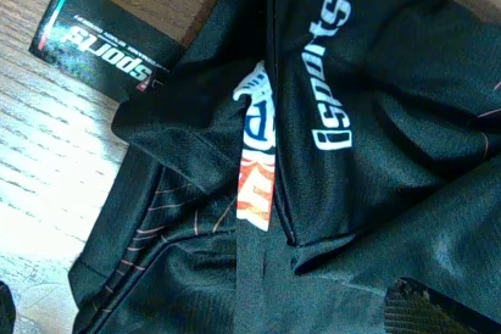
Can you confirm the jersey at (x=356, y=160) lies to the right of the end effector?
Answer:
yes
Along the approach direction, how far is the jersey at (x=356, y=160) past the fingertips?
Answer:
6 centimeters
